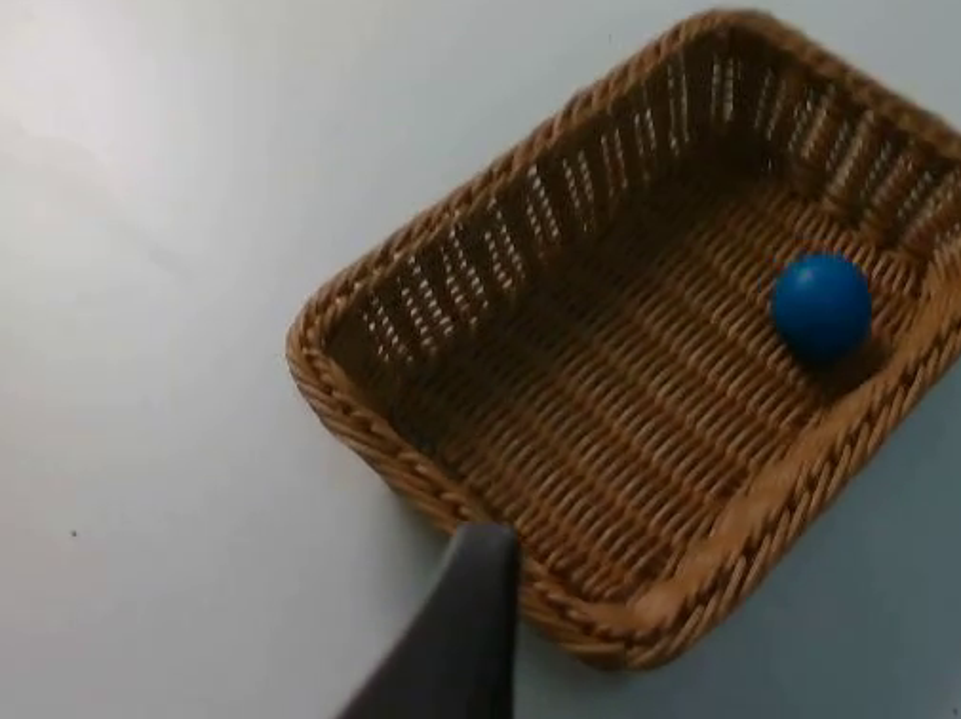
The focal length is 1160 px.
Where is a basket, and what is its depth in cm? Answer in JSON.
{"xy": [497, 179], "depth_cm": 49.7}
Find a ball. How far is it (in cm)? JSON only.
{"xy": [819, 305], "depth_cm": 48.8}
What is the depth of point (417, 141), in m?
0.582
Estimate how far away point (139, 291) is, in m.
0.523
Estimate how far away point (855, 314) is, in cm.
48.9
